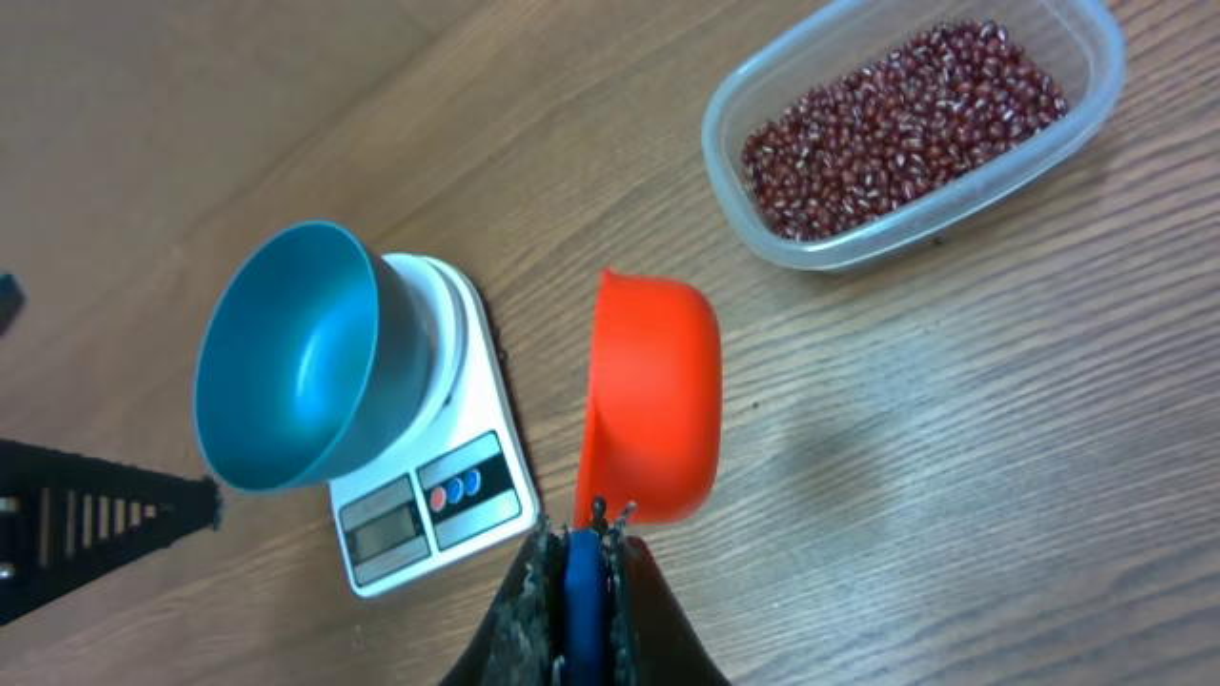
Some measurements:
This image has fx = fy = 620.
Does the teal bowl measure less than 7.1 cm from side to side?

no

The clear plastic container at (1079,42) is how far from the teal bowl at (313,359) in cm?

46.4 cm

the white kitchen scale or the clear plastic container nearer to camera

the clear plastic container

